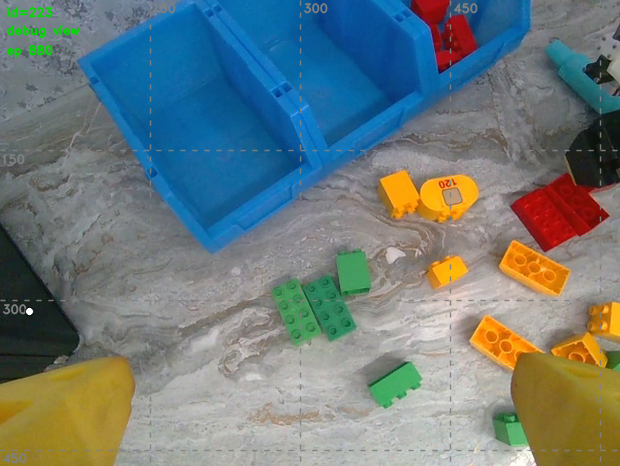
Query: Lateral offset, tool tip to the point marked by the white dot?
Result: Best guess: 11.0in left.
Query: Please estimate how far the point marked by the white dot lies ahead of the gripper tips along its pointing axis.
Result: Still 8.8in.
